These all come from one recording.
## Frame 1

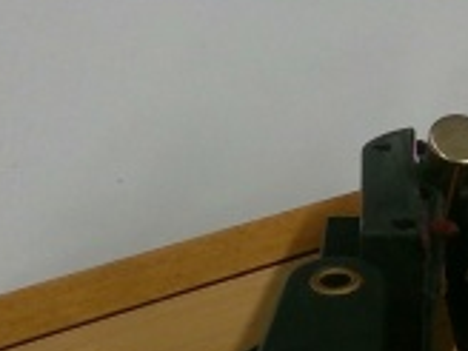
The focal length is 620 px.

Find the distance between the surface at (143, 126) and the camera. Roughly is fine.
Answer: About 0.18 meters.
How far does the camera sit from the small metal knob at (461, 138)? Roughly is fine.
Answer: I'd say 0.08 meters.
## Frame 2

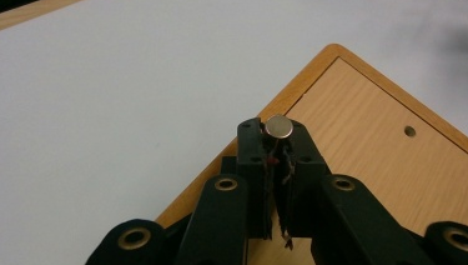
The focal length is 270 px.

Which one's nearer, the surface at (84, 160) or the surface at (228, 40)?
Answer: The surface at (84, 160) sits closer.
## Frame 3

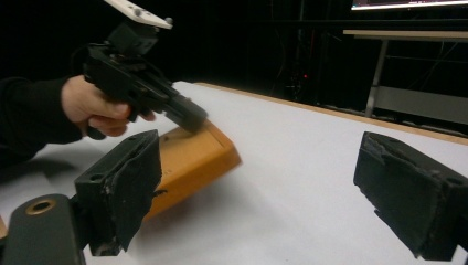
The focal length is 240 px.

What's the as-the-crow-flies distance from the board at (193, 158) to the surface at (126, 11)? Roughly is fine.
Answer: About 0.15 meters apart.
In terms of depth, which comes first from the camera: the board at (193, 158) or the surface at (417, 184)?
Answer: the surface at (417, 184)
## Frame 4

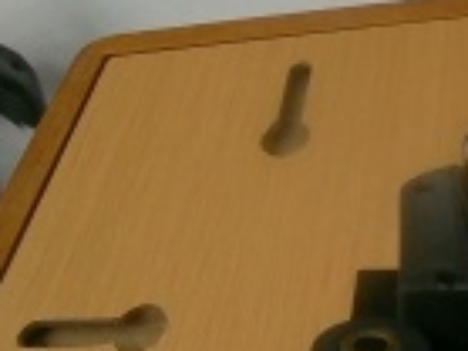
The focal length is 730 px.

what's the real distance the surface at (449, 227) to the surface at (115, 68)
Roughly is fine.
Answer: My estimate is 0.12 meters.
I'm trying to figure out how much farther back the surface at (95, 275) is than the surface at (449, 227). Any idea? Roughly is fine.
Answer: Roughly 0.05 meters.
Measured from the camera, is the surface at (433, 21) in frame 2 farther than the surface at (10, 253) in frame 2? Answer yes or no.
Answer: yes
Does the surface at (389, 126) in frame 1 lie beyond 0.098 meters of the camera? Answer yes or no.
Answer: yes
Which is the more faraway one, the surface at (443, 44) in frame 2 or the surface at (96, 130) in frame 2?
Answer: I'd go with the surface at (443, 44) in frame 2.
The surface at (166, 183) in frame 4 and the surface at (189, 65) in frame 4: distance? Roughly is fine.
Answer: Approximately 0.04 meters.
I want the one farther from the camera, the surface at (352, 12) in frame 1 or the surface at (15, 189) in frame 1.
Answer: The surface at (352, 12) in frame 1 is further.
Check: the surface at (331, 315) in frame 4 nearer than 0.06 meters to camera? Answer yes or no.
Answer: no
